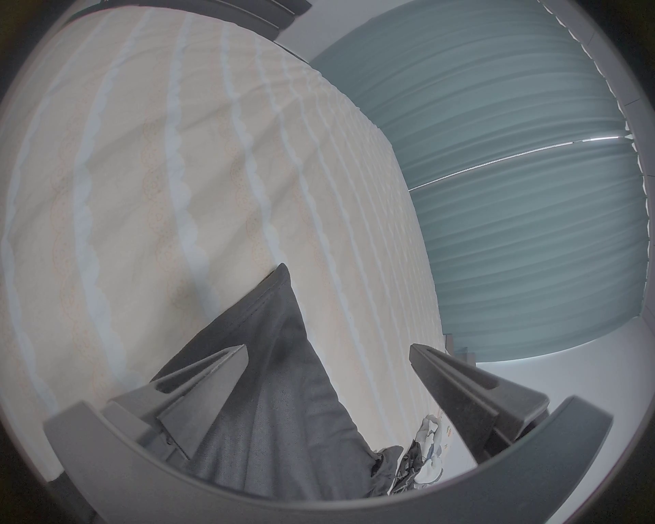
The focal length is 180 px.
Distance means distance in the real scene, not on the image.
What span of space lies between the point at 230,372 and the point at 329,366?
0.15 meters

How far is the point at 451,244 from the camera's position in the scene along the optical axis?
1154mm

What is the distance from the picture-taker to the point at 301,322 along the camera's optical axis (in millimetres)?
176

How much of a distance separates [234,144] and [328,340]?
24.1 centimetres

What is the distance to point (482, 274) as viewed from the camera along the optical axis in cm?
107.1

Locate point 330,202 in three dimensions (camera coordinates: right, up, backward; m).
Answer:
(0.004, 0.090, -0.261)

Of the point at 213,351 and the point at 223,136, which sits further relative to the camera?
the point at 223,136

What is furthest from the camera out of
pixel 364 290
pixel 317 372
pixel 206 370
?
pixel 364 290

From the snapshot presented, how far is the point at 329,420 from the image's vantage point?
0.16 metres

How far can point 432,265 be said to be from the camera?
128.2 cm

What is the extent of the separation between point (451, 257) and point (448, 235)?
0.17 m

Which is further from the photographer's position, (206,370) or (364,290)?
(364,290)

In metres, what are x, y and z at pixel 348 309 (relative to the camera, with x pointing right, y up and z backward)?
(0.030, -0.068, -0.245)

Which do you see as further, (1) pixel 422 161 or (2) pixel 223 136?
(1) pixel 422 161

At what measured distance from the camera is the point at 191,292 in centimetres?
10.4

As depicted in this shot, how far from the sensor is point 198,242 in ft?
0.37

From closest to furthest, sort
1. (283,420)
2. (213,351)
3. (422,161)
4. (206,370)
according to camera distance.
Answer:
1. (206,370)
2. (213,351)
3. (283,420)
4. (422,161)

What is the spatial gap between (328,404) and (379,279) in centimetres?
23.9

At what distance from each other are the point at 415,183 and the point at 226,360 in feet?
4.70

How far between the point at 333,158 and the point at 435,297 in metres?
1.02

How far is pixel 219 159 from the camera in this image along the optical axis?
5.26 inches

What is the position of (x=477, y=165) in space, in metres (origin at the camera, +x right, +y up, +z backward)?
(1.016, 0.651, -0.874)

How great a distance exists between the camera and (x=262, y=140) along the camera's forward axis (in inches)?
6.97
